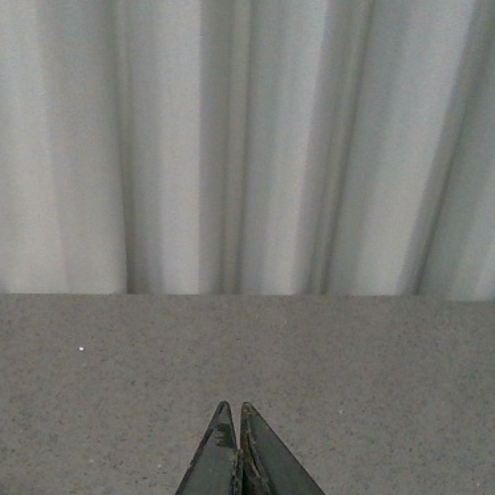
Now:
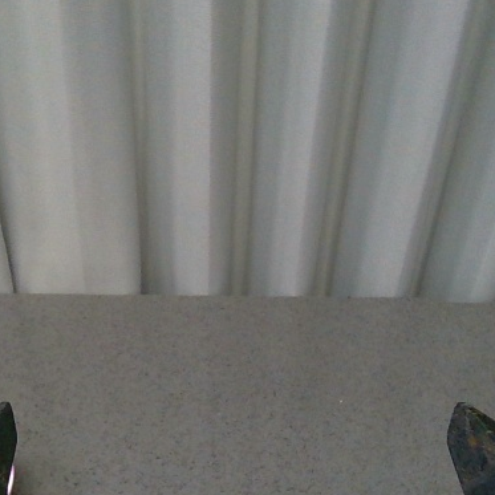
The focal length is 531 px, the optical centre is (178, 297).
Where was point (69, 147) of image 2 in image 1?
[48, 138]
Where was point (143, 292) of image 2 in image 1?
[130, 291]
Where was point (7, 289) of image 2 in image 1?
out of view
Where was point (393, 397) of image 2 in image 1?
[396, 406]
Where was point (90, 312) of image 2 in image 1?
[73, 314]
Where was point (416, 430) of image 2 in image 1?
[421, 444]
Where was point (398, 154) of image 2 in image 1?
[401, 145]
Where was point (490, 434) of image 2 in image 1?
on the gripper
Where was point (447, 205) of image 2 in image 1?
[450, 198]
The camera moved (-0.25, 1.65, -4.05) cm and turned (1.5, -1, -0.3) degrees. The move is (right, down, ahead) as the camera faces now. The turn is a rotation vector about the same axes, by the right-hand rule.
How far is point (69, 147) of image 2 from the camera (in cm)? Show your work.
Same point in image 1: (48, 138)
Lens distortion: small
With the camera's turn undone = (48, 138) rotated by (-1.5, 1, 0.3) degrees = (59, 153)
Shift in x = 59 - 69 = -10 px
Pixels from centre = 59 - 178 = -119 px
Depth = (focal length × move right - pixels from centre × move ahead) / shift = (531 × (-0.25) - (-119) × (-4.05)) / (-10) = (-132.75 - 481.95) / (-10) = -614.7 / (-10) = 61.5 cm
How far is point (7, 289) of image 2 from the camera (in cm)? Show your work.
Same point in image 1: out of view, so can't triangulate
Depth ≈ 72.5 cm
